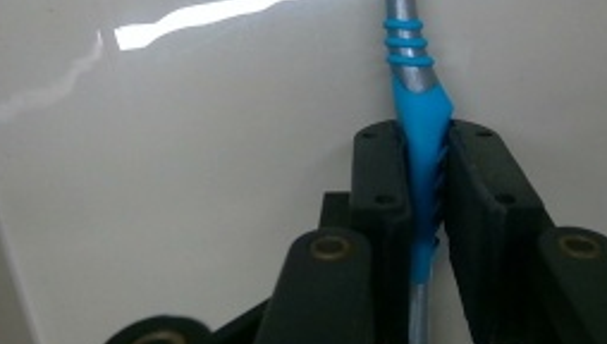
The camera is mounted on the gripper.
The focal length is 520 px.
what is the distance from camera to point <175, 220> minus the distance to the toothbrush at <407, 46>
(Unit: cm) Digits only.
Answer:
3.9
closer one? point <201, 235> / point <417, 25>
Answer:
point <417, 25>
Depth to point <197, 27>, please. (Unit: cm) Digits only.
Answer:
11.7
Tell me how far it is between point <175, 220> and the toothbrush at <407, 46>. (Unit: cm) Digits only.
Answer:
6.8
What's the spatial distance between point <201, 235> and point <417, 25> (cm)? Digits only.
Answer:
6.9
ok so point <550, 201> and point <22, 263>, which one is further away from the camera in this shot
Answer:
point <22, 263>
what depth is point <412, 63> at
(Unit: cm) Digits only.
Answer:
8.6
